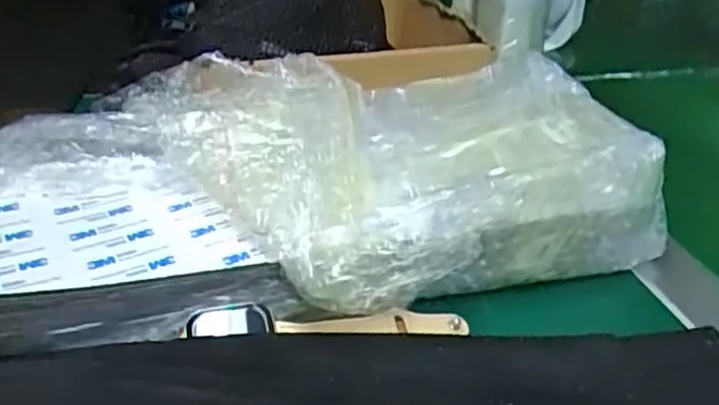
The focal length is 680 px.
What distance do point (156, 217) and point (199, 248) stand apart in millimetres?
38

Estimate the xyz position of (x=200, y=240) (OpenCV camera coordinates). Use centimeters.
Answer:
(-7.6, 1.8, 31.9)

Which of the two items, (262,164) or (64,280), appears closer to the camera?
(64,280)

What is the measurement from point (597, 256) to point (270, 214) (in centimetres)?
16.9

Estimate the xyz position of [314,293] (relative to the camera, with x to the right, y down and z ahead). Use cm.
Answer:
(-1.9, 3.9, 28.9)

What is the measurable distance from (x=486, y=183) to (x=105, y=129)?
20.9cm

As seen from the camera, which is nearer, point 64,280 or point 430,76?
point 64,280

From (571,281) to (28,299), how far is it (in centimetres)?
26.3

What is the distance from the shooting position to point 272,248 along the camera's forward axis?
0.305m

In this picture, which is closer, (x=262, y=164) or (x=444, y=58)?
(x=262, y=164)

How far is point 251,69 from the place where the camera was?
1.277ft

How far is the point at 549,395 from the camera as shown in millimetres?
307

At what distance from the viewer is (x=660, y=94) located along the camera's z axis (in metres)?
0.718

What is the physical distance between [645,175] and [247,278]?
0.653 feet

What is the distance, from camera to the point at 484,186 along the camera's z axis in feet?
1.051

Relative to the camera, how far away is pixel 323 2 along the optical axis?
0.444 m

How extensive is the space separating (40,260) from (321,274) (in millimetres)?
131

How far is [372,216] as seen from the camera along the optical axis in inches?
13.03

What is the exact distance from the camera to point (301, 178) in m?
0.318

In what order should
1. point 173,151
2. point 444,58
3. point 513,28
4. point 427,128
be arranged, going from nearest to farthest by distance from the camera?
point 173,151
point 427,128
point 444,58
point 513,28

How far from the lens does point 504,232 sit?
33.4 centimetres

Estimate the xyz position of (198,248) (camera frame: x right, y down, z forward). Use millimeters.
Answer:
(-76, 22, 315)

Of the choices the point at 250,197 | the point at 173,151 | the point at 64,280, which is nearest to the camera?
the point at 64,280
